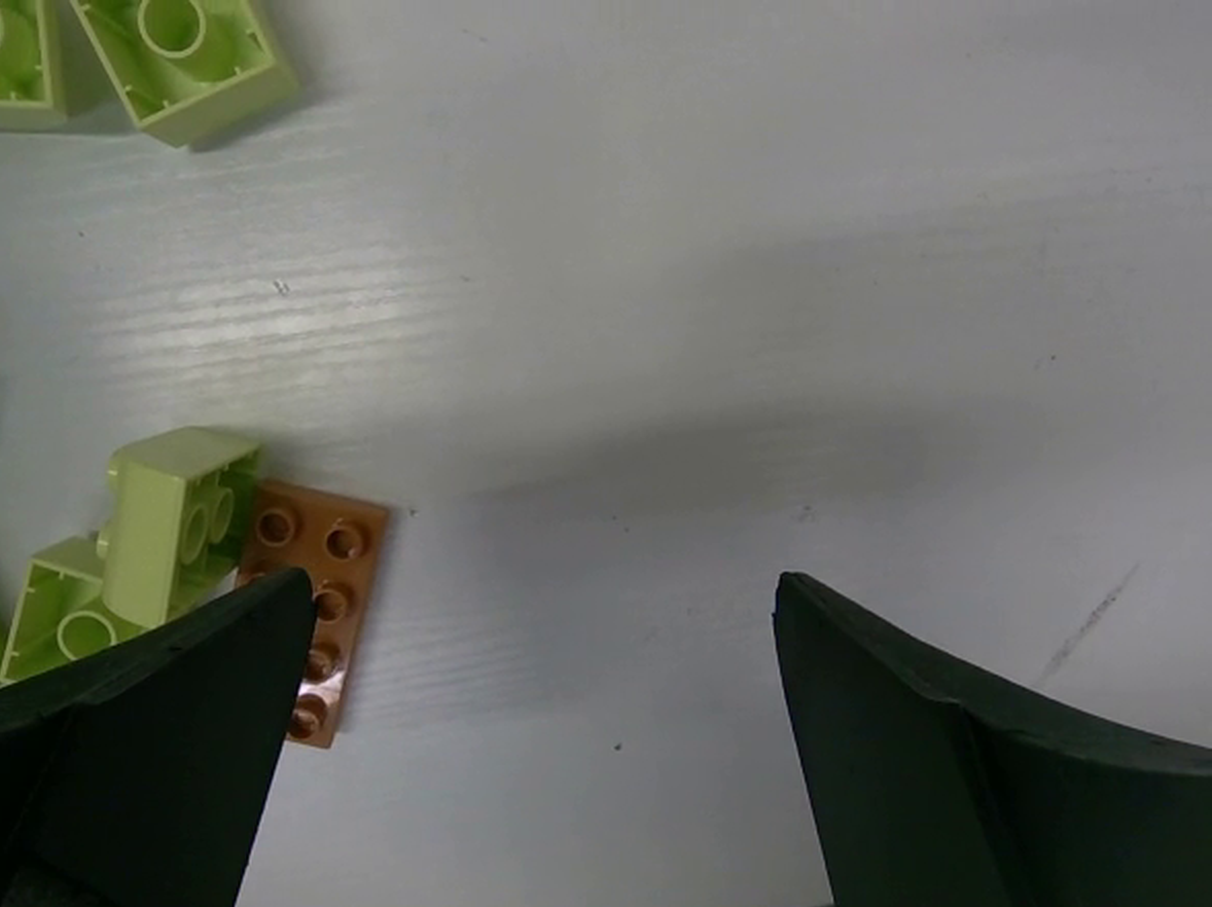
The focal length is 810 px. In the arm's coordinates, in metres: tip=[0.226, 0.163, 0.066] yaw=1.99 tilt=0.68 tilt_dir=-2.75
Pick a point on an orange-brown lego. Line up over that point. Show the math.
Orange-brown lego: at (317, 533)
Where the gripper would land: (545, 521)
Error right in the image ≈ -0.055 m
Error up in the image ≈ -0.001 m
Image right, in the arm's axes = (cos(yaw), sin(yaw)) = (cos(1.99), sin(1.99)) = (-0.407, 0.913)
Image up, in the arm's axes = (-sin(yaw), cos(yaw)) = (-0.913, -0.407)
Move = error right × image right + error up × image up = -0.055 × (-0.407, 0.913) + (-0.001) × (-0.913, -0.407) = (0.023, -0.050) m
Goal = tip + move = (0.226, 0.163) + (0.023, -0.050) = (0.249, 0.113) m
Length of the move = √(0.023² + (-0.050)²) = 0.055 m
Lined up before the move (within 0.02 m)? 0.055 ≥ 0.02, so no
